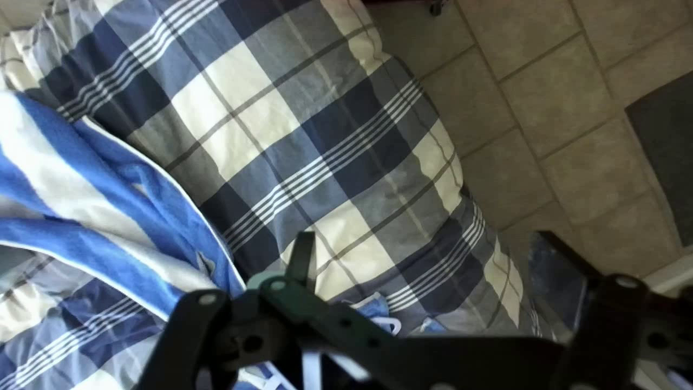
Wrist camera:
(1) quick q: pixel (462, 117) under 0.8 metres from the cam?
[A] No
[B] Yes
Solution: A
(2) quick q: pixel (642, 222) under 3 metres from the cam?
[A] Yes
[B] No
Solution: A
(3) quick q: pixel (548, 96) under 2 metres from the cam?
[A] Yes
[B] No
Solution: A
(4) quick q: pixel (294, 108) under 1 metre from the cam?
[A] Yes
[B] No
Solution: A
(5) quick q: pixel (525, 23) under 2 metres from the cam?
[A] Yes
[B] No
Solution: A
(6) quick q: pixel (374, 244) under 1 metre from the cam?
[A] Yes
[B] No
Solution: A
